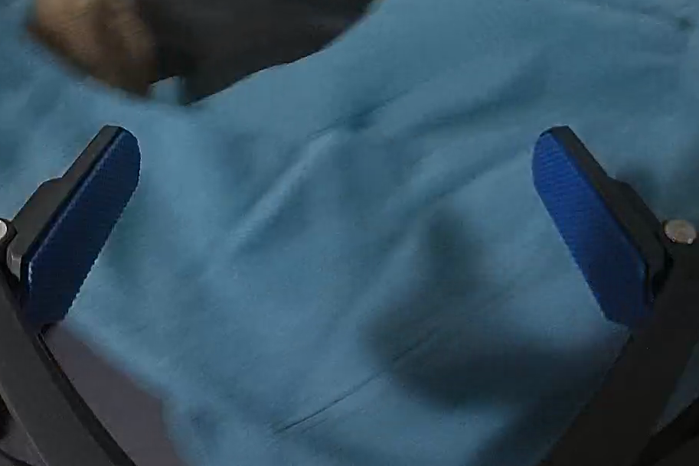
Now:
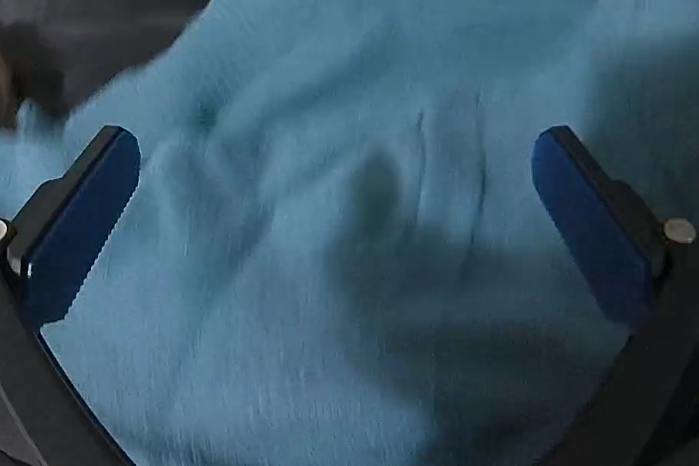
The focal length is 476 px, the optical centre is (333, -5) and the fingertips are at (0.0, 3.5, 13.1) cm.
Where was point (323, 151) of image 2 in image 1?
[476, 162]
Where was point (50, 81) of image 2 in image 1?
[193, 60]
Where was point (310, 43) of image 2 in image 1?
[469, 64]
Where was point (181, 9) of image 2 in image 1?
[334, 13]
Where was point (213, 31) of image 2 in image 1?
[372, 38]
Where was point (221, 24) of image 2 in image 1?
[381, 33]
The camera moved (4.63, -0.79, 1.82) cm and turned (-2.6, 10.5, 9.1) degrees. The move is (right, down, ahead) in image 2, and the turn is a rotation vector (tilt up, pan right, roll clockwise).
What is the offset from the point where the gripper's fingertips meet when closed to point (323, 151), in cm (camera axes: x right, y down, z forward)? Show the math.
Same point in image 1: (476, 162)
Lens distortion: too large to triangulate
Depth ≈ 21.2 cm
Right of the camera ≈ -0.5 cm
Down from the camera ≈ 7.2 cm
Offset = (right, down, depth) - fingertips = (-0.5, 7.2, 21.2) - (0.0, 3.5, 13.1) = (-0.5, 3.7, 8.1) cm
Is that point where the fingertips would close? no
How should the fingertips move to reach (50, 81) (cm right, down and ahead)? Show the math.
Same point in image 1: (193, 60)
Lens distortion: too large to triangulate
Depth ≈ 29.9 cm
Right of the camera ≈ -20.7 cm
Down from the camera ≈ 6.3 cm
Offset = (right, down, depth) - fingertips = (-20.7, 6.3, 29.9) - (0.0, 3.5, 13.1) = (-20.7, 2.8, 16.8) cm
Is that point where the fingertips would close? no
